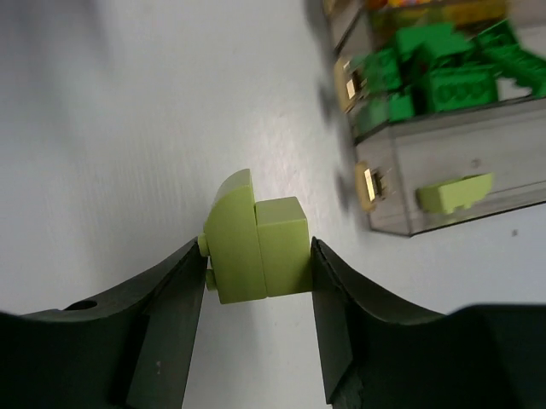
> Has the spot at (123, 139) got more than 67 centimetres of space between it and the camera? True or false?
False.
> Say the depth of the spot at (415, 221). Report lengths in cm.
29.4 centimetres.
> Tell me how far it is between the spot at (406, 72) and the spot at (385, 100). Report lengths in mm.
71 millimetres.
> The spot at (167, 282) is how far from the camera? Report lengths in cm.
9.3 centimetres.
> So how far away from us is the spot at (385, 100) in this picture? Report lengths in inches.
8.8 inches.
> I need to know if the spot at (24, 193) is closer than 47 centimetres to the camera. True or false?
True.
